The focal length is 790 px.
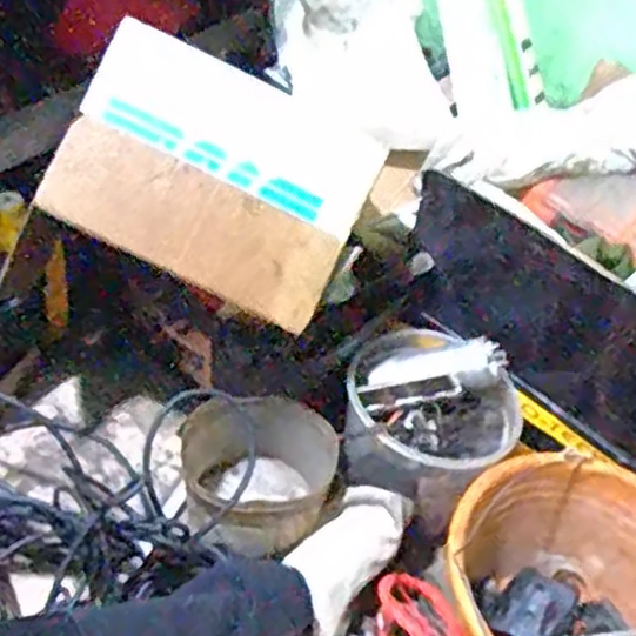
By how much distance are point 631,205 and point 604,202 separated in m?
0.029

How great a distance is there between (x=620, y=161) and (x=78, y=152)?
0.632 metres

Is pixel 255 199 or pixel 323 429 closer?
pixel 255 199

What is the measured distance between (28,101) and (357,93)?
420mm

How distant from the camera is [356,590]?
770mm

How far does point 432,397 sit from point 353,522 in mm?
145

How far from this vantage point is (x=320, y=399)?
875 millimetres

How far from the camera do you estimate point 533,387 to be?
0.835m

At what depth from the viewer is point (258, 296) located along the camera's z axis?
70.6 centimetres

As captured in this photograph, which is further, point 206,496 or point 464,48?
point 464,48

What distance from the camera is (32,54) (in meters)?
0.800

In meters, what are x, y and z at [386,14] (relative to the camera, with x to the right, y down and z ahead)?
(0.088, -0.401, 1.019)

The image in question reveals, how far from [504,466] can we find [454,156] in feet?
1.180

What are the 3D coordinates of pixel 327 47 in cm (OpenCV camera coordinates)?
(1.1, -35.7, 101.5)

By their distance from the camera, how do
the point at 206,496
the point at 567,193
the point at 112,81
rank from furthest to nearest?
1. the point at 567,193
2. the point at 206,496
3. the point at 112,81

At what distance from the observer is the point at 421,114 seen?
3.332 ft

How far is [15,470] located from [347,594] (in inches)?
15.33

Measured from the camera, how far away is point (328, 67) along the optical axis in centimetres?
100.8

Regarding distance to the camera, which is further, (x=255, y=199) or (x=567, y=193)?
(x=567, y=193)

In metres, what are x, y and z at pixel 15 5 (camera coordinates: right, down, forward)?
(-0.298, -0.308, 0.730)

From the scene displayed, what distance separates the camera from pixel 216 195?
0.687 metres

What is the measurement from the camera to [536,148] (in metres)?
0.930

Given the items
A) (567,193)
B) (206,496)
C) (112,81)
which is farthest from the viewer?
(567,193)
